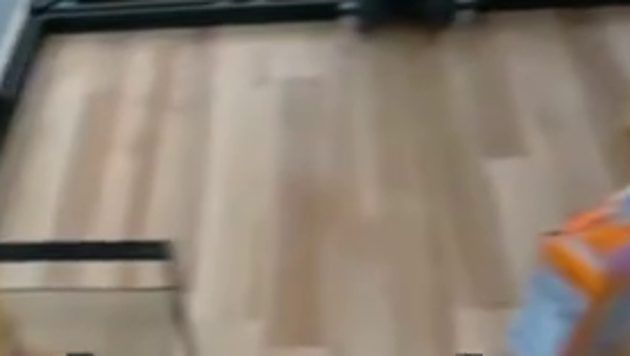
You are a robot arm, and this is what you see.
(1) closest to cam between the spot at (x=615, y=282) and the spot at (x=123, y=143)? Reply in plain English.
Solution: Looks like the spot at (x=615, y=282).
(2) Does the spot at (x=506, y=12) lie beyond 70 inches of the camera? True or false?
Solution: false
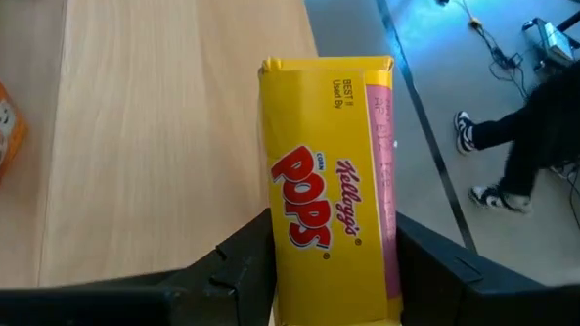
(3) closest to cam between the spot at (x=523, y=14) and the spot at (x=410, y=190)? Reply in plain English.
Solution: Looks like the spot at (x=410, y=190).
(4) Does the spot at (x=356, y=72) lie beyond 1.7 inches of the camera? True or false?
Solution: true
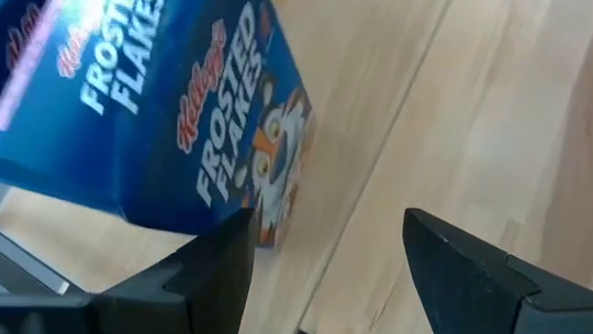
(5) closest to cam between the spot at (x=312, y=88) and the spot at (x=65, y=40)? Reply in plain English.
Solution: Looks like the spot at (x=65, y=40).
(6) Does the spot at (x=353, y=311) lie beyond 9 inches of the camera? True or false?
Solution: true
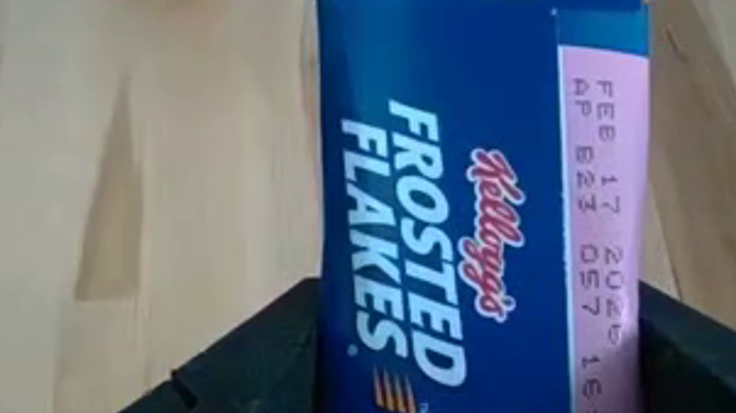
(7) closest to cam between the spot at (x=468, y=311) and the spot at (x=221, y=172)? Reply in plain English.
Solution: Looks like the spot at (x=468, y=311).
(8) Does the spot at (x=248, y=375) lie beyond 5 inches of the camera? True or false?
Solution: false
